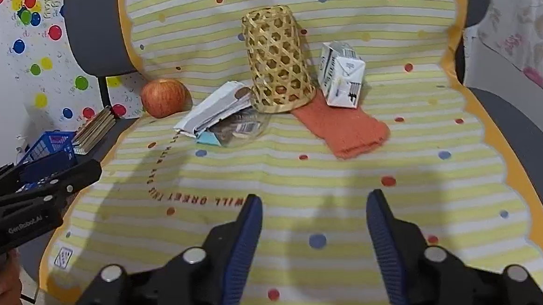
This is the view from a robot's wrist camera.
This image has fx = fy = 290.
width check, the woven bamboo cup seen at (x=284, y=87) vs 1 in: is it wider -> yep
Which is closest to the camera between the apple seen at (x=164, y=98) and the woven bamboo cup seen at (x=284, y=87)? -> the woven bamboo cup
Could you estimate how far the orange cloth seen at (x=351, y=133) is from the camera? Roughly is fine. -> ~0.32 m
